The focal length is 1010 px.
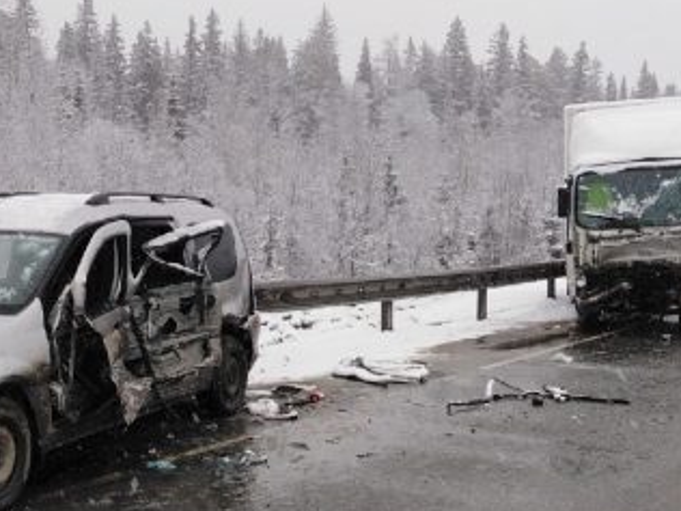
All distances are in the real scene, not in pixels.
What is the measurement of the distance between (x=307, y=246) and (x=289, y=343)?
61707mm

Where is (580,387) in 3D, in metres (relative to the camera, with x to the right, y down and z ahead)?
(2.61, 1.46, 11.28)

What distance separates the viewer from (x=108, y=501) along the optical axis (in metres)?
6.29

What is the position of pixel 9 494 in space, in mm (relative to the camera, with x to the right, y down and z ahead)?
(-2049, 1481, 5987)

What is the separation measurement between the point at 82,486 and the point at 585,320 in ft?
39.2

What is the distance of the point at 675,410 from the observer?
997 cm

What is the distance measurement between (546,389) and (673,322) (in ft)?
26.7

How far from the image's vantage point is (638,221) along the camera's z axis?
55.0 ft

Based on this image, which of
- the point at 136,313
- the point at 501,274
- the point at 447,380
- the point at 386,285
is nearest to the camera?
the point at 136,313

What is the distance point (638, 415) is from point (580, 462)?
2174 millimetres

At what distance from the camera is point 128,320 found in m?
7.29

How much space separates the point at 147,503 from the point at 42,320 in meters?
1.39

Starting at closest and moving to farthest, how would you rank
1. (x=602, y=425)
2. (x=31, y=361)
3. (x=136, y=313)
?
(x=31, y=361) → (x=136, y=313) → (x=602, y=425)

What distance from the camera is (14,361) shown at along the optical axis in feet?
20.0

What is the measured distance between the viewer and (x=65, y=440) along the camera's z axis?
6.60 meters

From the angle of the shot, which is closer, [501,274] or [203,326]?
[203,326]

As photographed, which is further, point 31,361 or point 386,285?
point 386,285

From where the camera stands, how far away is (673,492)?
6.92m

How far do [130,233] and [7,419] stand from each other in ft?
6.72

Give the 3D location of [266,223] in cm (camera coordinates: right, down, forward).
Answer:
(-533, -225, 7162)

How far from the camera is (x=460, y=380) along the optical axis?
38.0ft

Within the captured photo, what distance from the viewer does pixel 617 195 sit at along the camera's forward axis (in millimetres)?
17138

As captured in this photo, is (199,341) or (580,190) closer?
(199,341)
